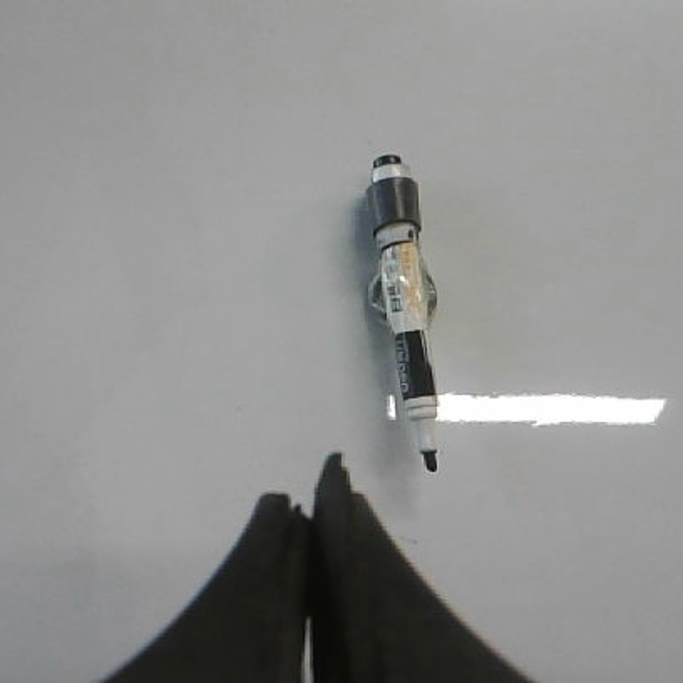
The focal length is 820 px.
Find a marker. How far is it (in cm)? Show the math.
Position in the image: (402, 285)
Edges: (379, 157), (432, 471)
Apparent span = sqrt((432 - 379)^2 + (471 - 157)^2) = 318 px
Actual span ≈ 13.6 cm
Depth = focal length * actual span / apparent span = 820 * 13.6 / 318 = 35.1 cm
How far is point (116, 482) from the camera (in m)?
0.361
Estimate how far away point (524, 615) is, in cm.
35.2
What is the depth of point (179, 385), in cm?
36.6
